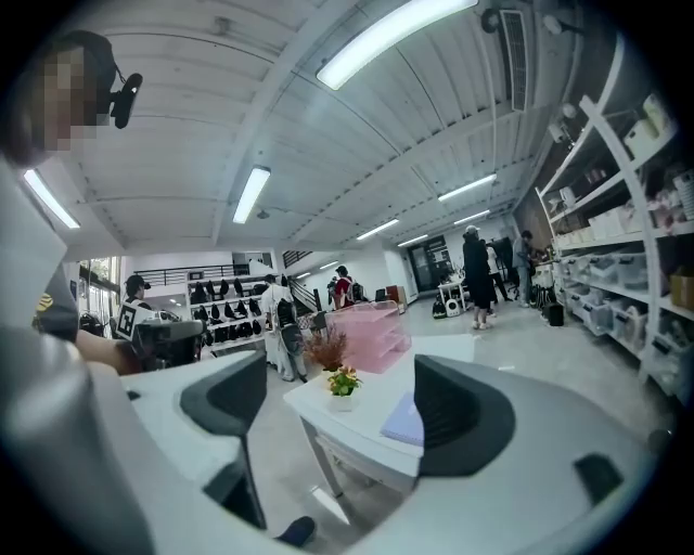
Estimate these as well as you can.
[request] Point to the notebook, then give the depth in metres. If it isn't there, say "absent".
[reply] (402,420), 0.36 meters
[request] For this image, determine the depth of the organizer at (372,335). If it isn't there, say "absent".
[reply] 0.65 meters.
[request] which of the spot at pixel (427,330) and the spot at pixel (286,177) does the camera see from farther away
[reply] The spot at pixel (427,330).
